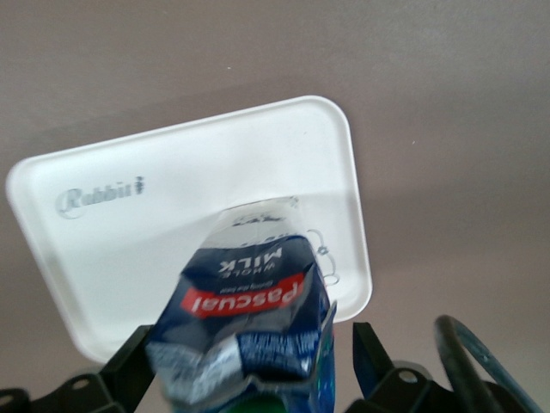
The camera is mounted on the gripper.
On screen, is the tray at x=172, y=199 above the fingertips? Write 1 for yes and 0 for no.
1

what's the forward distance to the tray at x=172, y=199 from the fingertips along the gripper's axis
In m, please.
0.149 m

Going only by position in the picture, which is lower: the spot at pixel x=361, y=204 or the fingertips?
the fingertips

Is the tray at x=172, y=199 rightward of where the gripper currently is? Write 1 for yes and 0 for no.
0

